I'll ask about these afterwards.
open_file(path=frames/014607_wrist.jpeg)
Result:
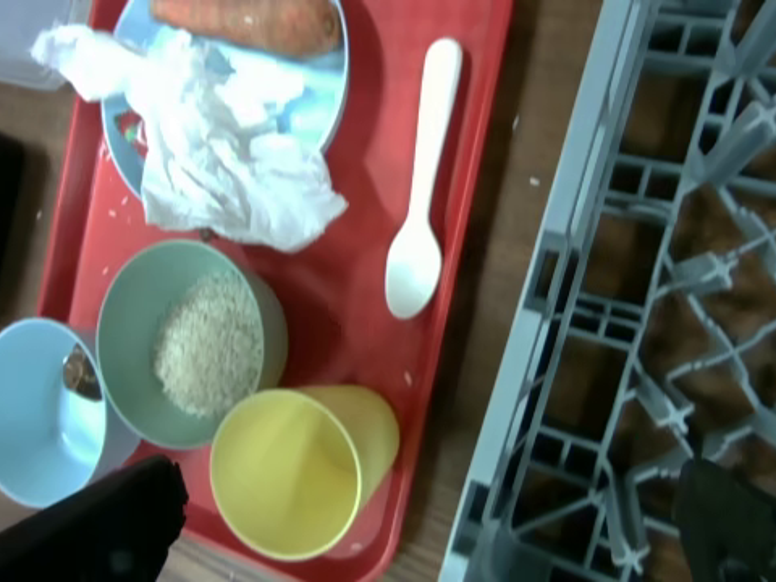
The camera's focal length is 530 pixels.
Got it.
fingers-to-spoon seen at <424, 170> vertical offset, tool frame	Up 9 mm
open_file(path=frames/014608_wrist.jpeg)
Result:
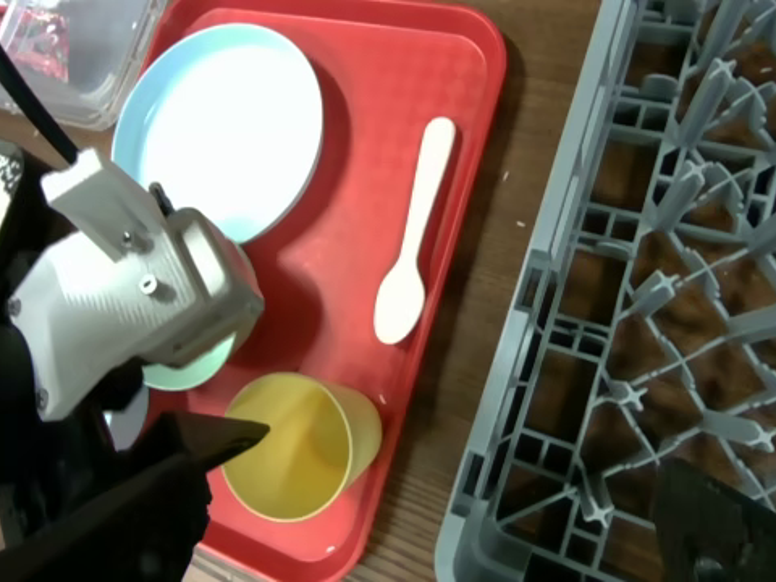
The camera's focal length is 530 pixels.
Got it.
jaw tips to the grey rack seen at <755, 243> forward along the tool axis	204 mm
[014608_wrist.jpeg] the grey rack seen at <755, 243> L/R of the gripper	Right
